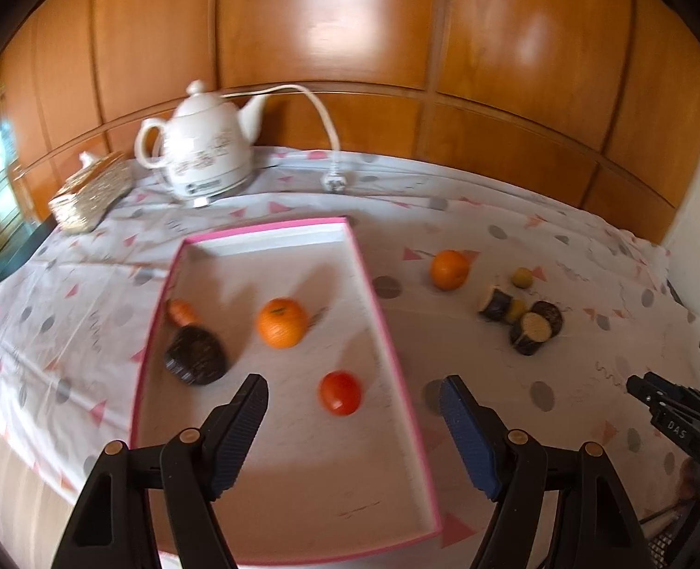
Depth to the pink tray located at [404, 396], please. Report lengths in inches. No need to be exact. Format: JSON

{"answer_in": 7}

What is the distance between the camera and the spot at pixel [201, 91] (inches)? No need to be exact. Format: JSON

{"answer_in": 13}

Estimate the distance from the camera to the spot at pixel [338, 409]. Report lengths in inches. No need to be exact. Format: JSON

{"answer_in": 7}

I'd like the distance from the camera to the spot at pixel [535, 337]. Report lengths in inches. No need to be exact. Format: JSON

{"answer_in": 9}

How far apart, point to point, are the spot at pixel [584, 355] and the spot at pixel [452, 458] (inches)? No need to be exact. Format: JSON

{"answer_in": 8}

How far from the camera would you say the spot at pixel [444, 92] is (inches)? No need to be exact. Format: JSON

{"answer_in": 15}

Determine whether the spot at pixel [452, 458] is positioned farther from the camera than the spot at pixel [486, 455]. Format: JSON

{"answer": true}

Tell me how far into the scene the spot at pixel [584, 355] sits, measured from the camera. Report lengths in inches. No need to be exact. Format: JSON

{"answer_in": 9}

